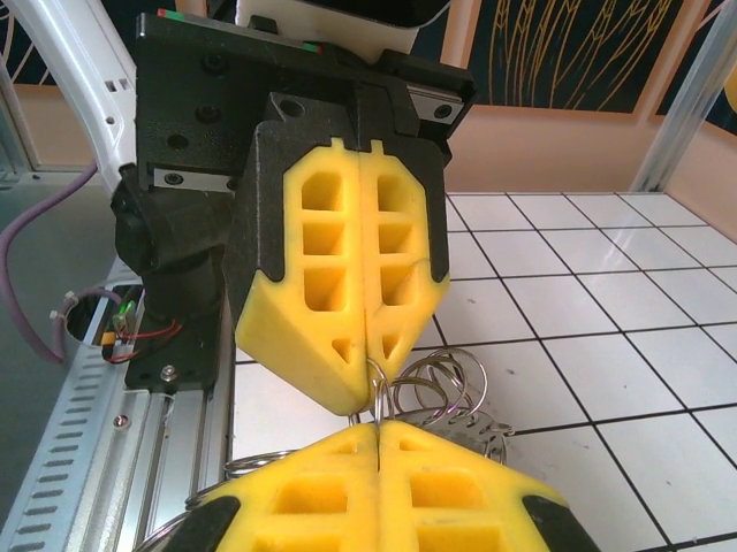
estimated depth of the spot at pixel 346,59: 13.6 cm.
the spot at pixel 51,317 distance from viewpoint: 40.5 cm.
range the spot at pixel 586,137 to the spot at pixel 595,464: 59.0 cm.
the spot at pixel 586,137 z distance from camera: 76.1 cm.
